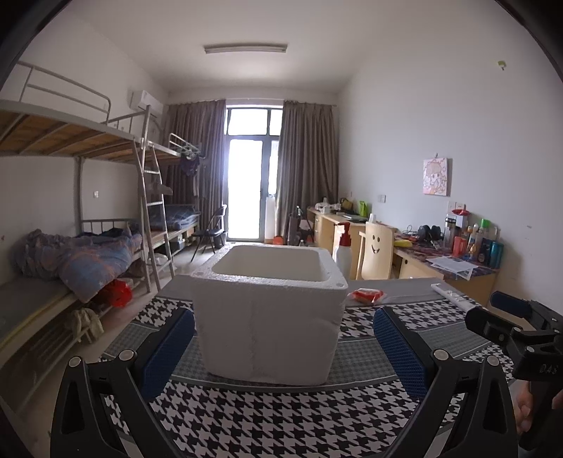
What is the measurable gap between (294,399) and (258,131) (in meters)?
4.24

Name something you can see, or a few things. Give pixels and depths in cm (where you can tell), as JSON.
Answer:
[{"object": "rumpled quilt", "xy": [81, 257]}, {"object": "white foam box", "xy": [269, 317], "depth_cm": 23.3}, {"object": "metal bunk bed", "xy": [81, 197]}, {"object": "smiley-face chair", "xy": [377, 252], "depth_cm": 129.8}]

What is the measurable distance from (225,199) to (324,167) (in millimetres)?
1915

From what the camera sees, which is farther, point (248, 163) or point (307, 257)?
point (248, 163)

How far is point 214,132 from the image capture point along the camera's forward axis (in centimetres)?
345.1

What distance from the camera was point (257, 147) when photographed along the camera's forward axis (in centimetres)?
378.2

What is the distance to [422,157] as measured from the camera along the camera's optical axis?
151.5 cm

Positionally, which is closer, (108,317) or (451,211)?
(451,211)

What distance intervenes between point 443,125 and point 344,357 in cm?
181.9

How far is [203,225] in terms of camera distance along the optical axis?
378.1cm

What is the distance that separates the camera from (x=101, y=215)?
2.06m

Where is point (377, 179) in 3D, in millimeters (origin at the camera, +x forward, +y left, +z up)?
(2385, -1138, 799)

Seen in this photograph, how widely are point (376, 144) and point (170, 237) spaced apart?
113.42 inches

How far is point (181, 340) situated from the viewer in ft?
0.30

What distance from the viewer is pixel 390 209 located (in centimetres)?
212.3

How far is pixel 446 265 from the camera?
2.701ft

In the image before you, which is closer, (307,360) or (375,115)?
(307,360)

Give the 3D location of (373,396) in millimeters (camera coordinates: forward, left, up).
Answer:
(234, -128, -214)
